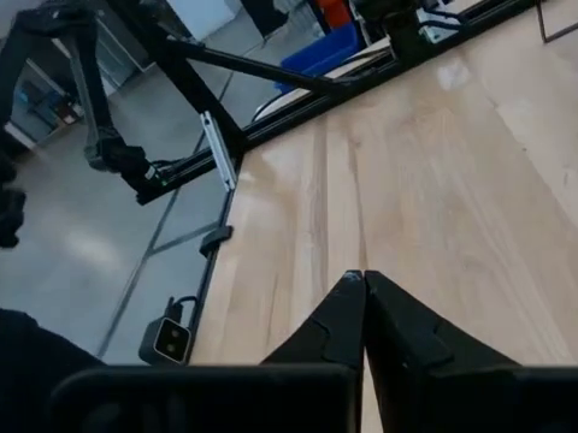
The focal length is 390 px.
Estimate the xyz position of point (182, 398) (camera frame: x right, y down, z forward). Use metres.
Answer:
(-0.009, 0.016, 0.035)

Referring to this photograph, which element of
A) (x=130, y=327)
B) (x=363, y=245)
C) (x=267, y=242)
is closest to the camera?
(x=363, y=245)

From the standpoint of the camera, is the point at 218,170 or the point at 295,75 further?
the point at 218,170

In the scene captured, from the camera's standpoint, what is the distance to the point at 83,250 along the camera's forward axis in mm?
3333

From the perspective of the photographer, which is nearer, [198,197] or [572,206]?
[572,206]

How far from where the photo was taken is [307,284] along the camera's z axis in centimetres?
43.9

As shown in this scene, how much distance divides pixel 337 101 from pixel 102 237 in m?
3.081

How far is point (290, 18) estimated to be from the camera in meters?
2.790

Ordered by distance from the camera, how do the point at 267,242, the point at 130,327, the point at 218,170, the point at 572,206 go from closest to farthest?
the point at 572,206
the point at 267,242
the point at 218,170
the point at 130,327

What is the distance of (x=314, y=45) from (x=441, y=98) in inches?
82.06

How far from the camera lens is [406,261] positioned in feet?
1.247

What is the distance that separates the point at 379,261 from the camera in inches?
15.74

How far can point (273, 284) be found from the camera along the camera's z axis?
471 millimetres

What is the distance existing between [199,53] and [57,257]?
352.1 centimetres

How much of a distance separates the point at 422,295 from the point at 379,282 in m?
0.277

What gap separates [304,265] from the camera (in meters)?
0.463

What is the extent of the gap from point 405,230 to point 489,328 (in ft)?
0.469

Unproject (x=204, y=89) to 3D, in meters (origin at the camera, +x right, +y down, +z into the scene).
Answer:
(-0.150, -0.228, 0.709)

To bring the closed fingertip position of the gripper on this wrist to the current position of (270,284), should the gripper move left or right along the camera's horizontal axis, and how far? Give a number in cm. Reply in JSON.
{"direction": "left", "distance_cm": 4.2}

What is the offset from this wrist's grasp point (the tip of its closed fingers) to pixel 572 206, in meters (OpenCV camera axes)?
(0.227, -0.028, 0.207)

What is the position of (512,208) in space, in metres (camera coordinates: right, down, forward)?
(0.212, -0.007, 0.348)

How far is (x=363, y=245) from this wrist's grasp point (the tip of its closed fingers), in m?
0.328

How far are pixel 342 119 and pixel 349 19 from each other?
7.616ft

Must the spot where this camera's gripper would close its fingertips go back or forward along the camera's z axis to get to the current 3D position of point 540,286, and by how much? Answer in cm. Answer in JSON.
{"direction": "forward", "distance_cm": 18.0}

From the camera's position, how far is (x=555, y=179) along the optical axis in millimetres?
341

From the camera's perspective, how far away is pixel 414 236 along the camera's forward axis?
395mm

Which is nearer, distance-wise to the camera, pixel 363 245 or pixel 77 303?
pixel 363 245
